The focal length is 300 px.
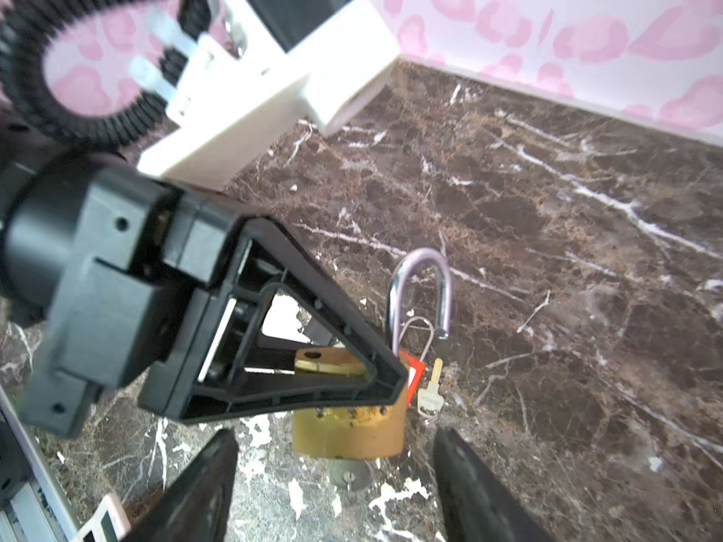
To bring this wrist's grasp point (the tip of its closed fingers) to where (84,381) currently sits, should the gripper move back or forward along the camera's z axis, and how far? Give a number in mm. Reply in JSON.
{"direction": "back", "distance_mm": 26}

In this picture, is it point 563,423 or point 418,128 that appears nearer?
point 563,423

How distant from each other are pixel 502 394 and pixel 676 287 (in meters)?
0.196

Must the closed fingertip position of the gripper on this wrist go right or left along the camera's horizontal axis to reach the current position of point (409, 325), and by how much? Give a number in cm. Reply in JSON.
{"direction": "right", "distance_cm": 5.9}

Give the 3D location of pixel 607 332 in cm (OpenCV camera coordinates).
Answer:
(22.9, 5.5, 31.1)

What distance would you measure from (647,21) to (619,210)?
19.9cm

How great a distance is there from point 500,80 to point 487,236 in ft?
0.842

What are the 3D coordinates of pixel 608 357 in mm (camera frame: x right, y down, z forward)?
(224, 74, 302)

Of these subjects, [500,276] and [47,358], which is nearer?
[47,358]

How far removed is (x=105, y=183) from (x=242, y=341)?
6.0cm

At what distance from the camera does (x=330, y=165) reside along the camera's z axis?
0.434 meters

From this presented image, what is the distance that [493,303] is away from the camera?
0.332 metres

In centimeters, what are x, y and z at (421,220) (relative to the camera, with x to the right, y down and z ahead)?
(7.1, -5.7, 38.1)

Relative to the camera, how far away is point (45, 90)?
79mm

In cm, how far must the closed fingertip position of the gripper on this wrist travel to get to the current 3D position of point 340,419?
3.0

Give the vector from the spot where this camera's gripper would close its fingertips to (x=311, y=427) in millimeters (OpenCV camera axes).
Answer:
(-11, 10, 30)

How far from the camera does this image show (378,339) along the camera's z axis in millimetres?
118

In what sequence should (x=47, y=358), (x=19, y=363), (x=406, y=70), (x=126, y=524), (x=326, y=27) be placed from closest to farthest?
(x=47, y=358), (x=326, y=27), (x=126, y=524), (x=19, y=363), (x=406, y=70)

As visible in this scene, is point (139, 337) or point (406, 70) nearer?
point (139, 337)

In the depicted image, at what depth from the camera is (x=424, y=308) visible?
1.099 ft

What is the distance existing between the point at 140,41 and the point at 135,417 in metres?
0.623

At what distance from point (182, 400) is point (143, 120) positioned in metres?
0.088

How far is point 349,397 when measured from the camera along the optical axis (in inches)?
4.65

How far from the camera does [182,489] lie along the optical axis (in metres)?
0.064

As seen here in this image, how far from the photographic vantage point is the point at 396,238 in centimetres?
37.4

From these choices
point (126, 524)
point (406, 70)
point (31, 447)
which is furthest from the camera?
point (406, 70)

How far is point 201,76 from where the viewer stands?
0.097 metres
